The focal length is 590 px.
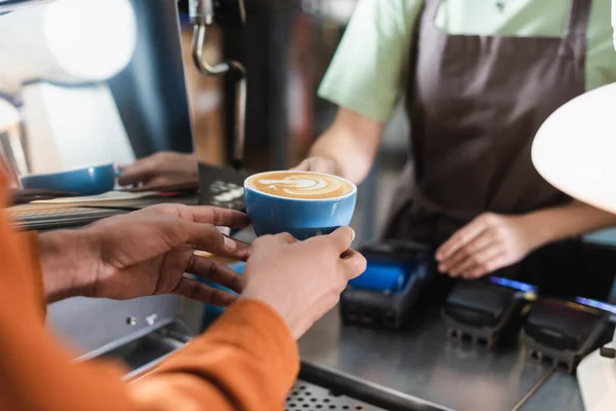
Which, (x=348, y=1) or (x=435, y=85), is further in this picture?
(x=348, y=1)

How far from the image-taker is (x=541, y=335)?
726mm

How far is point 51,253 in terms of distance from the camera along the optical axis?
464 millimetres

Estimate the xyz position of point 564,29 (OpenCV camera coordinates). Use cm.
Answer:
(35, -24, 82)

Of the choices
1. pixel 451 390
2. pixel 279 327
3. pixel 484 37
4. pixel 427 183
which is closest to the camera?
pixel 279 327

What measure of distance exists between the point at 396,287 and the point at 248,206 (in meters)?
0.34

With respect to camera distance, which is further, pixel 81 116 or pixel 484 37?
pixel 484 37

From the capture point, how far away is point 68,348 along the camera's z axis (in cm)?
39

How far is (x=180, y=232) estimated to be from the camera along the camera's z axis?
0.50 meters

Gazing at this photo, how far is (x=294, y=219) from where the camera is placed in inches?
19.7

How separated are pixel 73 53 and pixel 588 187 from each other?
50 cm

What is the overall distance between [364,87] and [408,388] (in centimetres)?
48

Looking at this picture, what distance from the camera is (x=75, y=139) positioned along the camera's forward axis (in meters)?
0.56

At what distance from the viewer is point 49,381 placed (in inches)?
12.3

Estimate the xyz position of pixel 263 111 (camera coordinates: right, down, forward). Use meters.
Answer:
(-0.16, -0.33, 2.08)

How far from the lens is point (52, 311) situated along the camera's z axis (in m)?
0.50

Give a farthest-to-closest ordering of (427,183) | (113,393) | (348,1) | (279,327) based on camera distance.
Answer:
(348,1) → (427,183) → (279,327) → (113,393)

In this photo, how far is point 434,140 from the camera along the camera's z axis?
0.97 metres

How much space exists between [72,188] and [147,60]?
156mm

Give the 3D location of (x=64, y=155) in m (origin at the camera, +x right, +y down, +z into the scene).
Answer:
(-0.23, -0.05, 0.55)

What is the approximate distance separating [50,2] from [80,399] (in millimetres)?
366

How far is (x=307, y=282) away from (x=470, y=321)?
1.26 feet

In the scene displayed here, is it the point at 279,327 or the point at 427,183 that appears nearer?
the point at 279,327
